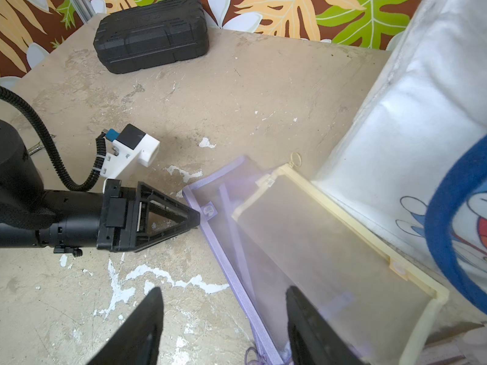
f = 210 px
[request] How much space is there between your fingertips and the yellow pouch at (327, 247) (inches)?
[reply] 8.5
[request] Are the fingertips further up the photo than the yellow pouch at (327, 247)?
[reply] no
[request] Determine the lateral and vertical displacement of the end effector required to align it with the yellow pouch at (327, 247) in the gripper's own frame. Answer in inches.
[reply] right 5.2, then down 3.9
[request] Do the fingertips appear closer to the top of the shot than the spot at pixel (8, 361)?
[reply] yes
